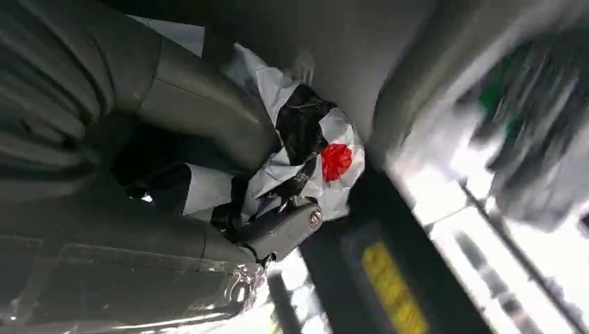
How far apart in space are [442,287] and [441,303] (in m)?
0.014

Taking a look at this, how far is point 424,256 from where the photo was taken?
292 mm

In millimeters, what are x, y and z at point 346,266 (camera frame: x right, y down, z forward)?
(53, 100, 311)

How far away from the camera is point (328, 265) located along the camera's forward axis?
0.317m

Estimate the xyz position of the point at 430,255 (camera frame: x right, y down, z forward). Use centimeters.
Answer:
(13.1, 8.4, 29.0)

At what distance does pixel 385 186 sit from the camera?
339mm

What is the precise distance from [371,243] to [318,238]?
0.058m

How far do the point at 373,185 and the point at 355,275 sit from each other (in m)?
0.102

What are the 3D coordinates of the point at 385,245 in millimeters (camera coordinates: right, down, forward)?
(93, 79, 308)

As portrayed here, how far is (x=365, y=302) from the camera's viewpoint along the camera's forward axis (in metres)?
0.289

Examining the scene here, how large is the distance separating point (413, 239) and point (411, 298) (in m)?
0.056

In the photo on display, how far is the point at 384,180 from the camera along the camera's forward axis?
343 millimetres

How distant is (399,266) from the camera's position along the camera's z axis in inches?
11.58

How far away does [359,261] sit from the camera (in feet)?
1.013

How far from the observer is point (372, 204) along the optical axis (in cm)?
33.3

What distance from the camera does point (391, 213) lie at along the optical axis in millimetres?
322
